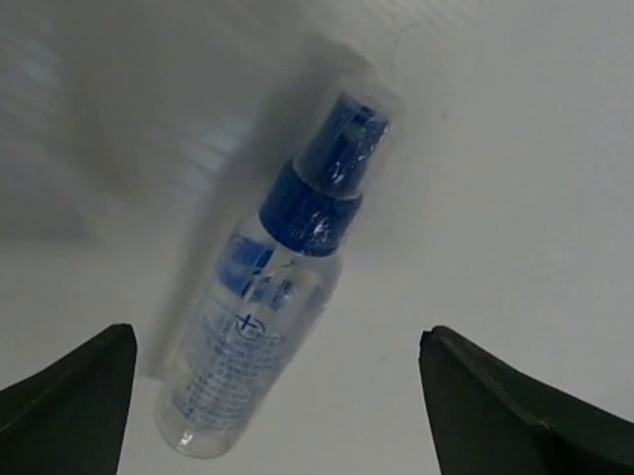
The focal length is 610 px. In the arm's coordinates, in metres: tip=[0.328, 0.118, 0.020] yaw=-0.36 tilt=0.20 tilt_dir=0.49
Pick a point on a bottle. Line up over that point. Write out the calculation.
Bottle: at (279, 267)
Spot straight below the gripper: (268, 278)
Error right in the picture: about 0.003 m
Error up in the picture: about 0.003 m
Picture right, in the arm's axes = (cos(yaw), sin(yaw)) = (cos(-0.36), sin(-0.36)) = (0.936, -0.352)
Picture up, in the arm's axes = (-sin(yaw), cos(yaw)) = (0.352, 0.936)
Move = error right * picture right + error up * picture up = 0.003 * (0.936, -0.352) + 0.003 * (0.352, 0.936) = (0.004, 0.002) m
Target = tip + move = (0.328, 0.118) + (0.004, 0.002) = (0.332, 0.120) m
Length of the move = sqrt(0.004^2 + 0.002^2) = 0.004 m
Lined up before the move (within 0.02 m)? 0.004 < 0.02, so yes
